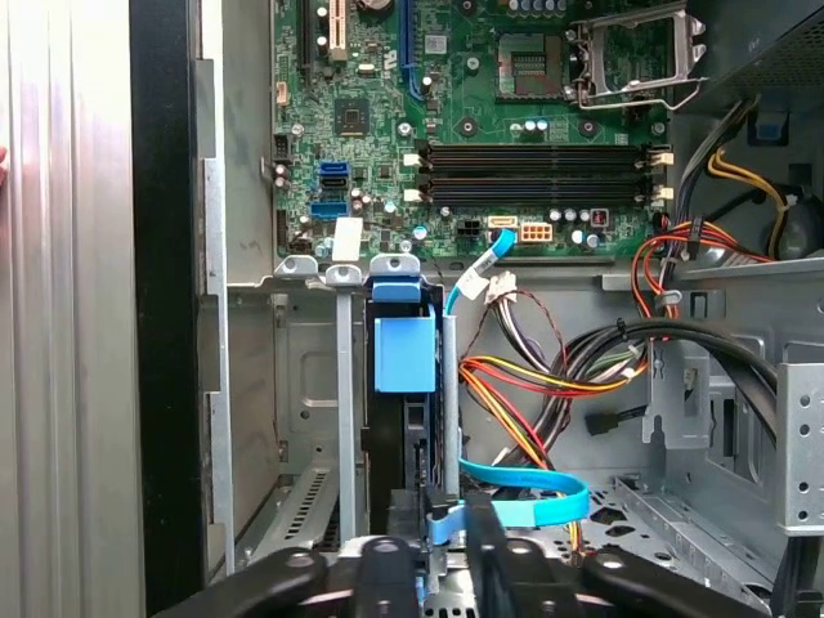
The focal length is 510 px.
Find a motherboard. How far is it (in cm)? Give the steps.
Pixel: (433, 122)
Opposite edges: (274, 129), (666, 129)
Apparent size = 666 − 274 = 392 px
Real size ≈ 24.3 cm
Distance from the camera = focal length × real size / apparent size = 510 × 24.3 / 392 = 31.6 cm
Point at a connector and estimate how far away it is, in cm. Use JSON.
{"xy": [533, 232], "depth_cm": 31.0}
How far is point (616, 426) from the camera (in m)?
0.332
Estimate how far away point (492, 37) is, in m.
0.313
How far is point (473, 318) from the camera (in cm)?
32.9
